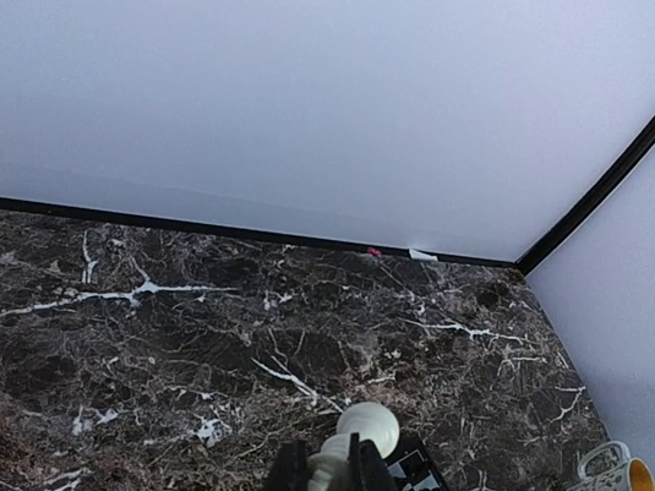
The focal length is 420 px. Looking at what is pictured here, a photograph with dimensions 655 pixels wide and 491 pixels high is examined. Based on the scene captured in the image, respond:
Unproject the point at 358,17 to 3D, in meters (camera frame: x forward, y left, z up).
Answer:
(0.376, -0.031, 0.226)

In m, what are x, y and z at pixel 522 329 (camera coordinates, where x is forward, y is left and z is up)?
(0.700, -0.354, -0.154)

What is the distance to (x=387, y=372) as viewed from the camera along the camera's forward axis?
0.49 m

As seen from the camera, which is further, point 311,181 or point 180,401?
point 311,181

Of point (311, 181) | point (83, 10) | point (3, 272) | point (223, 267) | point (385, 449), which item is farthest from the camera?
point (311, 181)

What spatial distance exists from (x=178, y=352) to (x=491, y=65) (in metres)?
0.49

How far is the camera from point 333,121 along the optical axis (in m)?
0.47

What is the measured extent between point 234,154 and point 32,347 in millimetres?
298

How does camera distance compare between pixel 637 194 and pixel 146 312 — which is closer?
pixel 146 312

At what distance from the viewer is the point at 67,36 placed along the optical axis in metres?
0.30

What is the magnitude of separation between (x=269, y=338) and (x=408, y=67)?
1.110ft

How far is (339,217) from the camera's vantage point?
60.2 cm

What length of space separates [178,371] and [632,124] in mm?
856

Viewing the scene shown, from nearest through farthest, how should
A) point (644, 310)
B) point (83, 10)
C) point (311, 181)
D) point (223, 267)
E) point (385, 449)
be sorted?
point (385, 449) → point (83, 10) → point (223, 267) → point (311, 181) → point (644, 310)

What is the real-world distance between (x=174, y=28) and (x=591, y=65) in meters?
0.57

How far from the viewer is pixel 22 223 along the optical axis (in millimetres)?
377

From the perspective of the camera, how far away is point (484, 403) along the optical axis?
0.53 m

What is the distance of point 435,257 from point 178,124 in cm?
49.8

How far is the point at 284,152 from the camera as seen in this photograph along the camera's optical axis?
1.586 ft

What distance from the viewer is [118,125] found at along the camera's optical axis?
1.265ft

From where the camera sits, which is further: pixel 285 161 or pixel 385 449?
pixel 285 161

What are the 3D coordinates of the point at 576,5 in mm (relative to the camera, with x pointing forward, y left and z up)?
(416, -324, 307)

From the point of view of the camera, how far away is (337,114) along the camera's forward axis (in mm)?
464
